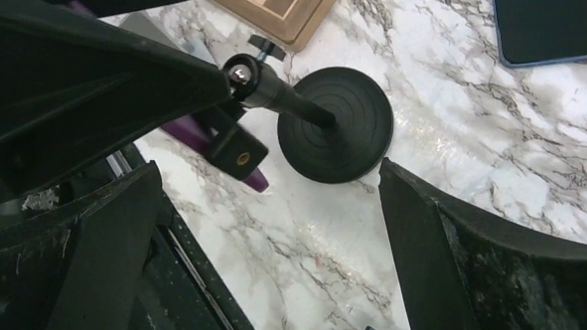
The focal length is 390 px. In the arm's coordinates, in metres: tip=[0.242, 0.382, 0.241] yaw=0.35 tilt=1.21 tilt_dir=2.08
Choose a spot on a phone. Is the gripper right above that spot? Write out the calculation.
Phone: pixel (545, 14)
Where the gripper would land: (378, 211)
Offset right in the picture ≈ 0.153 m
Offset up in the picture ≈ 0.151 m
Picture right, in the arm's axes = (cos(yaw), sin(yaw)) = (cos(0.35), sin(0.35)) = (0.939, 0.343)
Picture up, in the arm's axes = (-sin(yaw), cos(yaw)) = (-0.343, 0.939)
Move = offset right × picture right + offset up × picture up = 0.153 × (0.939, 0.343) + 0.151 × (-0.343, 0.939) = (0.092, 0.194) m
New position = tip + move = (0.242, 0.382) + (0.092, 0.194) = (0.334, 0.576) m
Length of the move = √(0.092² + 0.194²) = 0.215 m
Lined up (within 0.02 m)? 0.215 ≥ 0.02, so no
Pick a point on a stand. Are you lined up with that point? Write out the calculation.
Stand: pixel (336, 114)
Where the gripper would land: (378, 211)
Offset right in the picture ≈ -0.029 m
Offset up in the picture ≈ 0.088 m
Picture right, in the arm's axes = (cos(yaw), sin(yaw)) = (cos(0.35), sin(0.35)) = (0.939, 0.343)
Picture up, in the arm's axes = (-sin(yaw), cos(yaw)) = (-0.343, 0.939)
Move = offset right × picture right + offset up × picture up = -0.029 × (0.939, 0.343) + 0.088 × (-0.343, 0.939) = (-0.057, 0.073) m
New position = tip + move = (0.242, 0.382) + (-0.057, 0.073) = (0.185, 0.455) m
Length of the move = √((-0.057)² + 0.073²) = 0.093 m
Lined up (within 0.02 m)? 0.093 ≥ 0.02, so no
